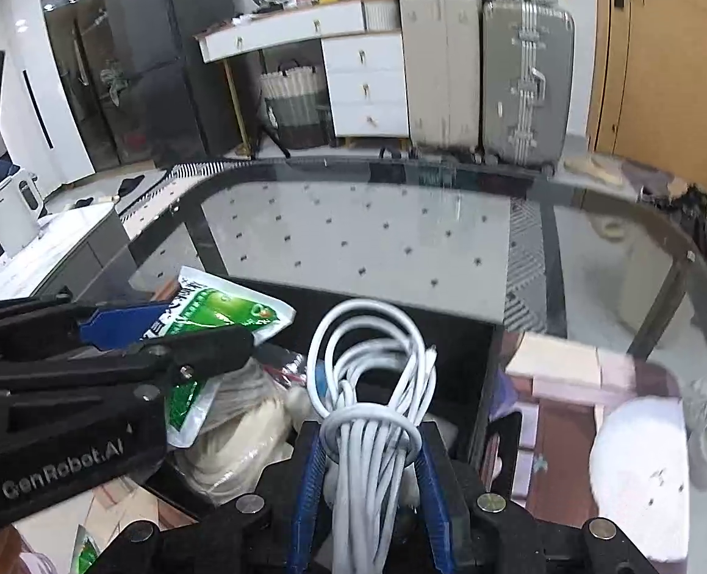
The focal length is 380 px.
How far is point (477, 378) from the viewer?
0.171 m

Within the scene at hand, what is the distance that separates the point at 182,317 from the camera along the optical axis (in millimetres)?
149

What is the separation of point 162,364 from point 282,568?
6.6 cm

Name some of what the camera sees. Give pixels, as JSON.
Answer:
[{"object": "coiled white cable", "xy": [373, 407]}]

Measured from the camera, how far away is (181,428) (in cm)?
11.2

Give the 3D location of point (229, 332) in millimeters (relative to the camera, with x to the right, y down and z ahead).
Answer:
(-46, 16, 133)

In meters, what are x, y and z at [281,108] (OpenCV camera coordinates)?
(-0.355, -0.891, 1.678)

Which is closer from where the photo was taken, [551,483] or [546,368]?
[551,483]

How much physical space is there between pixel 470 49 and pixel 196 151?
4.867ft

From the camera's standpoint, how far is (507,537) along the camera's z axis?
57 mm

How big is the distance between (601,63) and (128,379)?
2.070 metres

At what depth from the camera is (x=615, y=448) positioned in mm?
163

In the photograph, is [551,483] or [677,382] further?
[677,382]

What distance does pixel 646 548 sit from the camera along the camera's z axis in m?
0.114

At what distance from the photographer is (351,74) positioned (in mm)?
1406

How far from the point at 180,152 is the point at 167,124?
7.74 inches

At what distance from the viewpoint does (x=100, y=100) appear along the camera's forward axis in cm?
185.3

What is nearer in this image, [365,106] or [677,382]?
[677,382]
